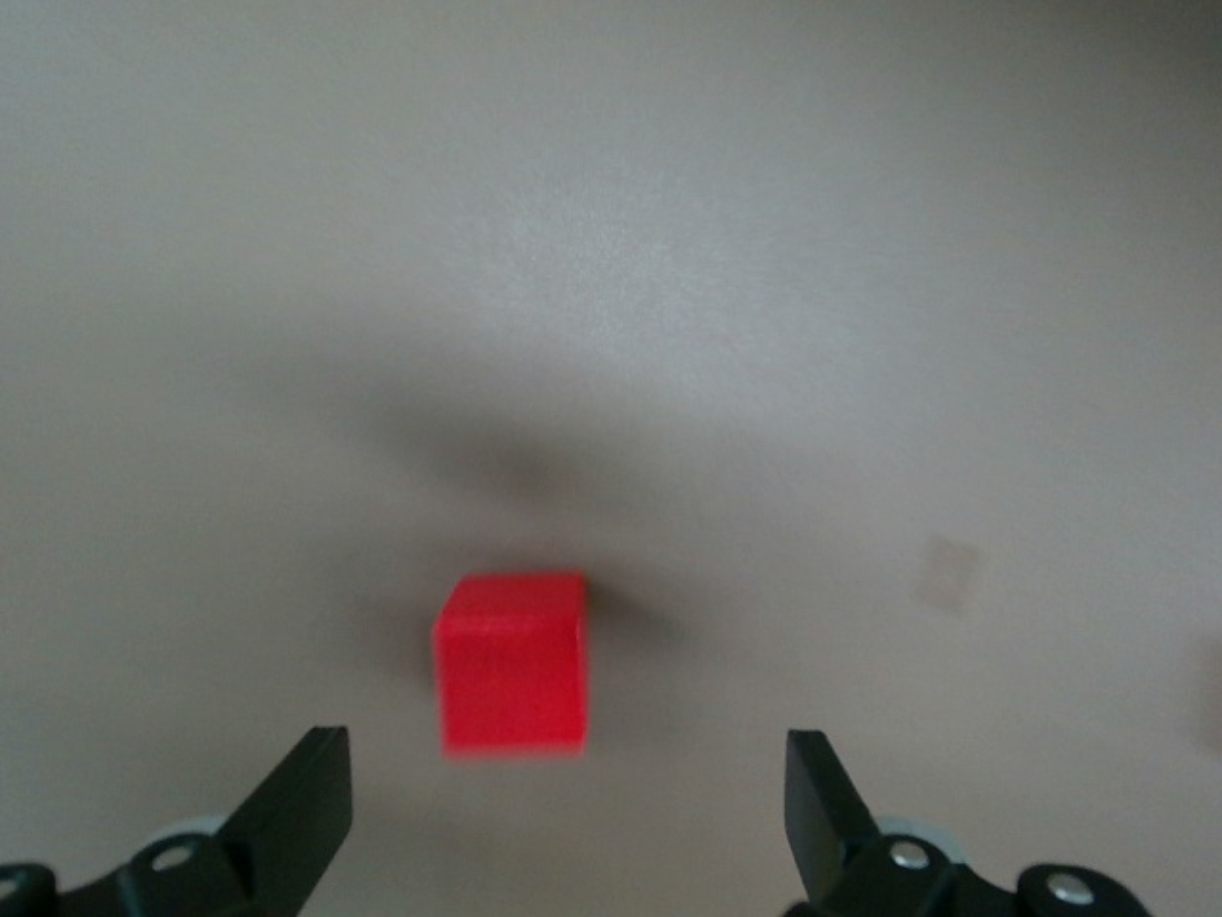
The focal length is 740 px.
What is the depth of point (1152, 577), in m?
0.302
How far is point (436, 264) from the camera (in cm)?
27.3
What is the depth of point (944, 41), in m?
0.266
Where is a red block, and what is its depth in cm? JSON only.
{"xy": [510, 629], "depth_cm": 24.5}
